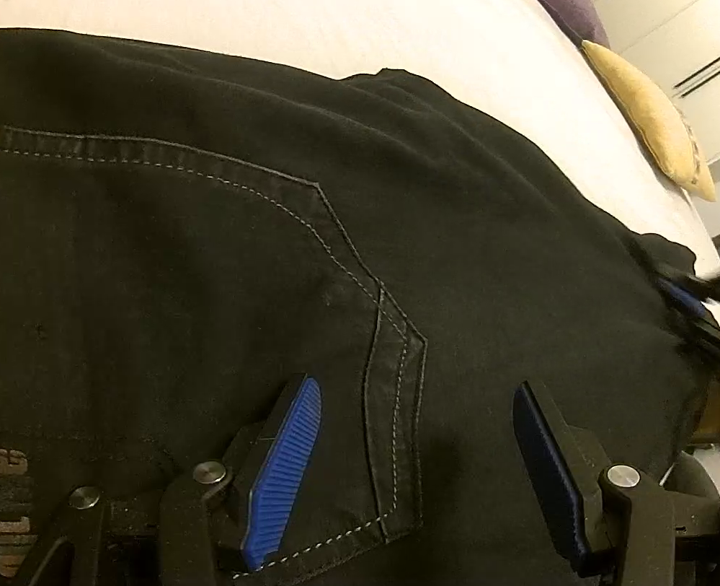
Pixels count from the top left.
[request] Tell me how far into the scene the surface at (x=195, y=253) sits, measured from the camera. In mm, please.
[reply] 117 mm
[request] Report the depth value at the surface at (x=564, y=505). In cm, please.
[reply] 7.4 cm
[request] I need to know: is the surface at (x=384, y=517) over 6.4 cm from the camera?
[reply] yes
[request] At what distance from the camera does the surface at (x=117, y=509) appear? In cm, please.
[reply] 7.2 cm
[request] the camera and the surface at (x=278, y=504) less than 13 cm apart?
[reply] yes
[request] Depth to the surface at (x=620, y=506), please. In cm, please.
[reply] 6.7 cm
